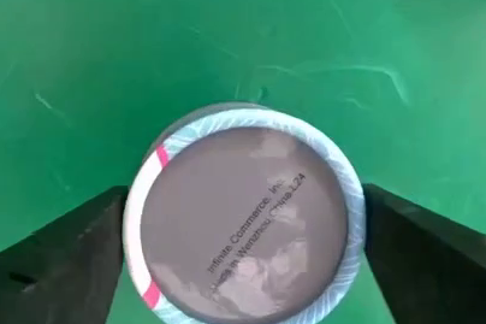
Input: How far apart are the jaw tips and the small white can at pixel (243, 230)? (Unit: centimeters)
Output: 1.3 centimeters
